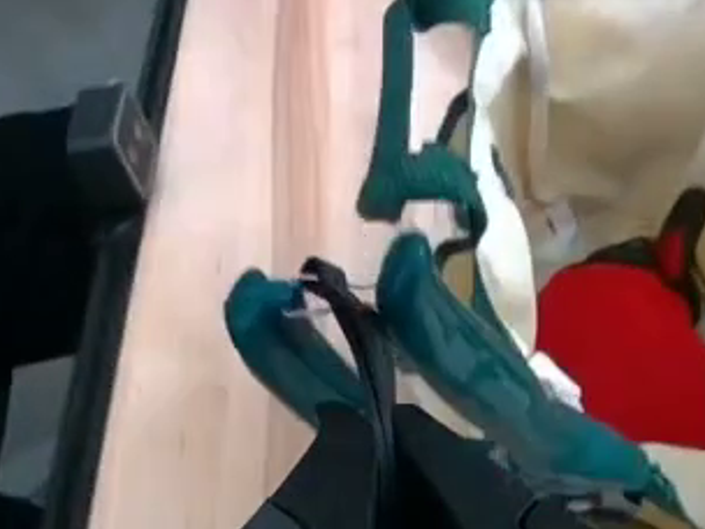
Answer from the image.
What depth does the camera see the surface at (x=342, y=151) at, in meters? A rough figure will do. 0.42
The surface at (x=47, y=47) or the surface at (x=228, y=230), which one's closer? surface at (x=228, y=230)
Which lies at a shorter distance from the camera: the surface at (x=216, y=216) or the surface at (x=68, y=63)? surface at (x=216, y=216)
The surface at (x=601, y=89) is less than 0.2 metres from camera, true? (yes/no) no
